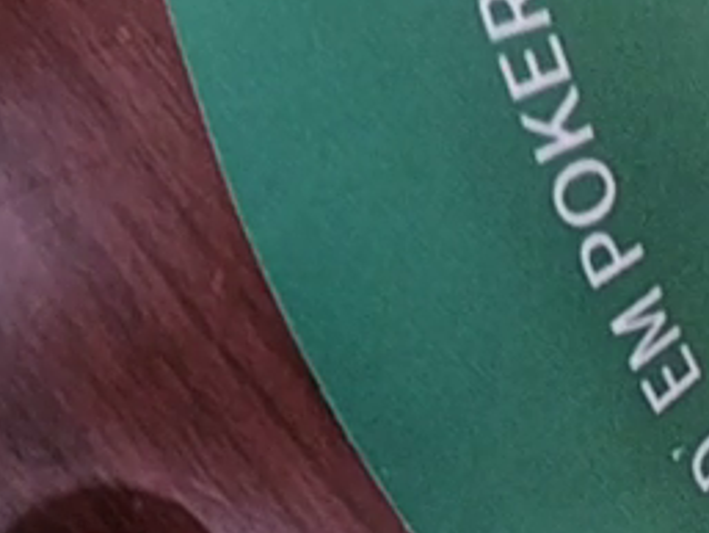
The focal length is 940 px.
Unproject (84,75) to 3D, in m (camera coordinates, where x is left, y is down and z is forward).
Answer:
(0.036, -0.026, 0.121)

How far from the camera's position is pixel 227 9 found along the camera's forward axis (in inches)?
4.82

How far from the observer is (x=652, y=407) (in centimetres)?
14.7

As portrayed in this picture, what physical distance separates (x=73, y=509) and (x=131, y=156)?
5.2 centimetres

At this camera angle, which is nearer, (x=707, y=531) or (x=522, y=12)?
(x=522, y=12)

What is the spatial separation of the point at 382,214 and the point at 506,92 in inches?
1.00

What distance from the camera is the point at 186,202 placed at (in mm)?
127

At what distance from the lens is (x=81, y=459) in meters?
0.128

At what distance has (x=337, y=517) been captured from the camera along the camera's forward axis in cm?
13.9

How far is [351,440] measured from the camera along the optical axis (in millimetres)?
135

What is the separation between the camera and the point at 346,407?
5.30 inches

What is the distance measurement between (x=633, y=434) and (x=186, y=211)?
0.079 meters

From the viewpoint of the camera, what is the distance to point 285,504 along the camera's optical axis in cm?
13.7

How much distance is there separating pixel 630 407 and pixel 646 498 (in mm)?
17

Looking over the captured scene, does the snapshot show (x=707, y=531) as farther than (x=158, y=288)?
Yes

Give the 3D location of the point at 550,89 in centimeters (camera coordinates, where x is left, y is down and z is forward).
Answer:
(-2.9, -2.6, 13.5)

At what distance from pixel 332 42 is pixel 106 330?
5.1cm

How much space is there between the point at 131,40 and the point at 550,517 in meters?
0.096

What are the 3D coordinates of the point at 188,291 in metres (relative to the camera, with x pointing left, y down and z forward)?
(0.023, 0.003, 0.129)

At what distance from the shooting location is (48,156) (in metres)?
0.122
